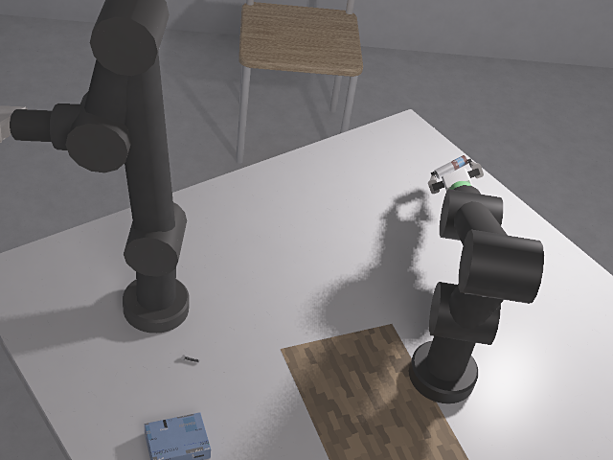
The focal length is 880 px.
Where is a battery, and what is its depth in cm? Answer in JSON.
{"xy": [451, 167], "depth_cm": 181.8}
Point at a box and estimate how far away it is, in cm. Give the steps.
Position in the image: (178, 439)
Edges: (148, 446), (206, 435)
Size in pixels = sqrt((206 - 148)^2 + (446 - 435)^2) = 59 px
Physical size: about 9.1 cm
Depth = focal length * physical size / size in pixels = 880 * 9.1 / 59 = 135.7 cm
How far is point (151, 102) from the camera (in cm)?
125.3
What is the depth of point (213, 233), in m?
1.752
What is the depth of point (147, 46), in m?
1.163
